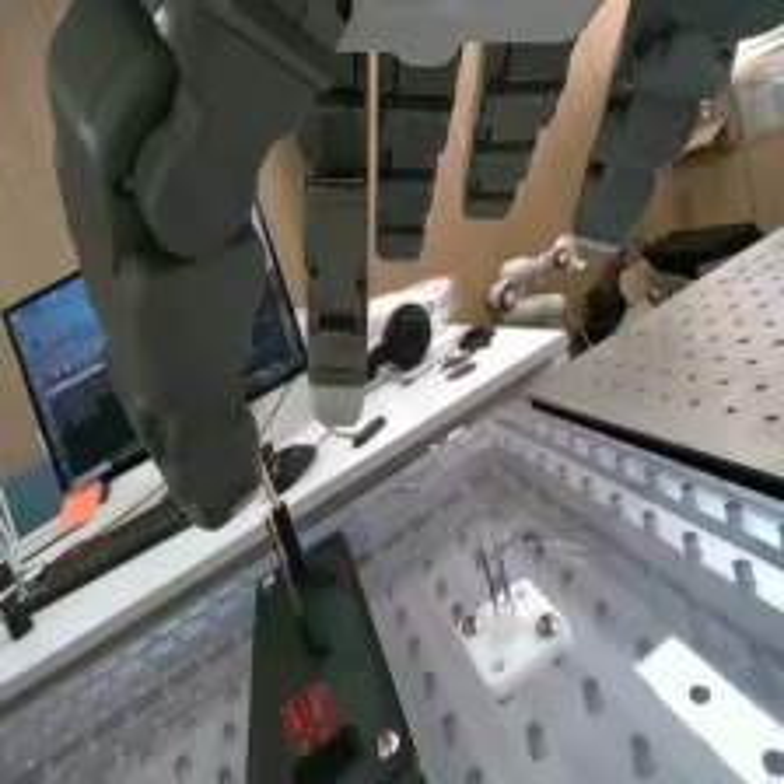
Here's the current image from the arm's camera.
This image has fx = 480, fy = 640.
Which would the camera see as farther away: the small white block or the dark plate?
dark plate
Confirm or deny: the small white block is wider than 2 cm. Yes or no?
yes
